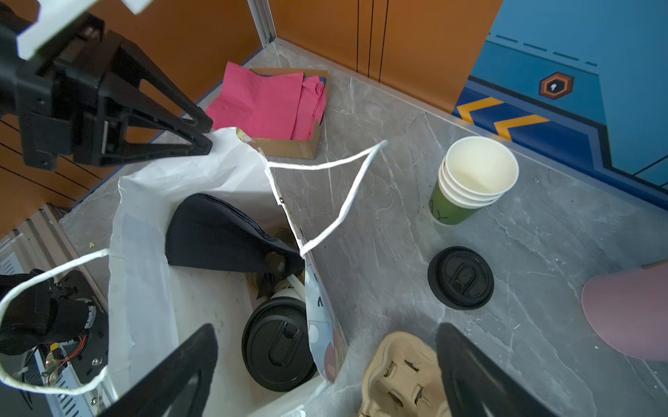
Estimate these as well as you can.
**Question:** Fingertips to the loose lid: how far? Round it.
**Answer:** roughly 33 cm

